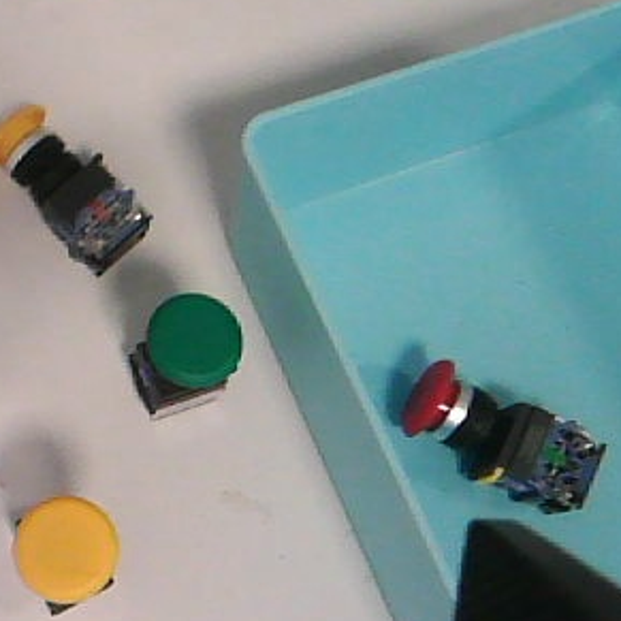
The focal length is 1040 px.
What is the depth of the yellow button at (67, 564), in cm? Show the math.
Actual size ≈ 3.7 cm
Edge pixels: (67, 496), (67, 602)
Size in the image = 602 - 496 = 106 px
Depth = focal length × actual size / size in the image = 1040 × 3.7 / 106 = 36.3 cm
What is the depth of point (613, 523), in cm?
46.6
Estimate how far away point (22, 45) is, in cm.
52.1
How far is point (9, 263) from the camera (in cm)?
48.6
